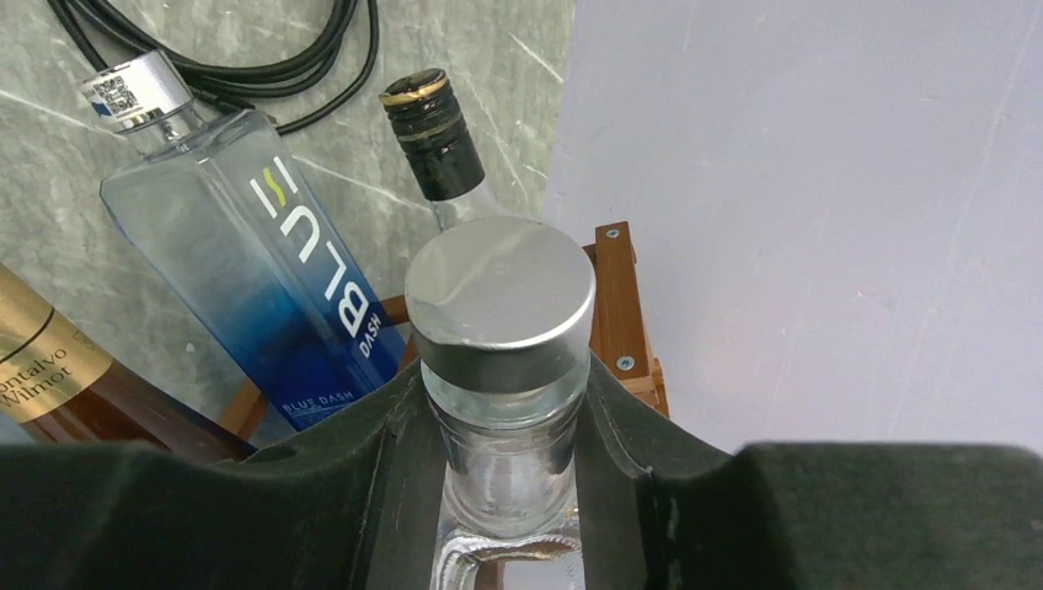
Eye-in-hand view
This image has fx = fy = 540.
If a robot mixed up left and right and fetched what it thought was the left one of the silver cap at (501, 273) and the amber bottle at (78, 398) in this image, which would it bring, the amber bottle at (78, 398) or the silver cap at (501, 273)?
the silver cap

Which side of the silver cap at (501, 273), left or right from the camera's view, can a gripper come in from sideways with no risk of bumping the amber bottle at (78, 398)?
right

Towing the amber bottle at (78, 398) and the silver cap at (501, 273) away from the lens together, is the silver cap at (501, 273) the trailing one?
yes

